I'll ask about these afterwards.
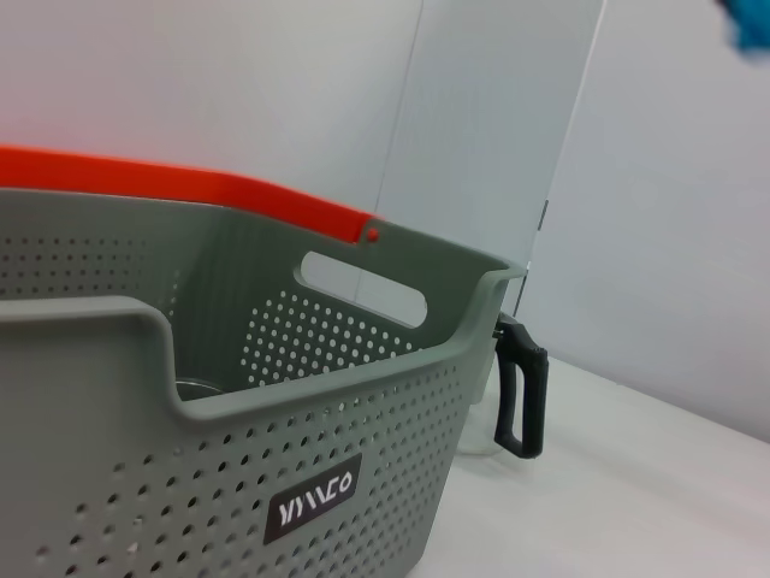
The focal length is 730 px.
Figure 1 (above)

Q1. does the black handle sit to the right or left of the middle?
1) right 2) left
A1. 1

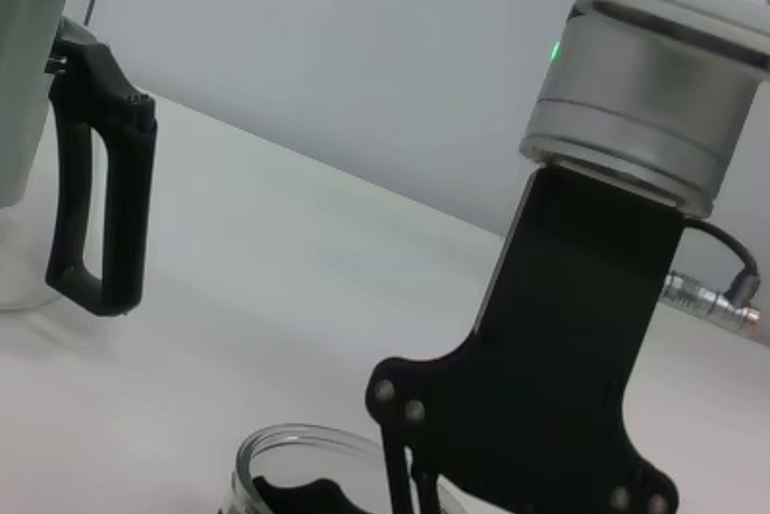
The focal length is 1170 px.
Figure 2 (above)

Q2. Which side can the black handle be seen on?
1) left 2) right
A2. 1

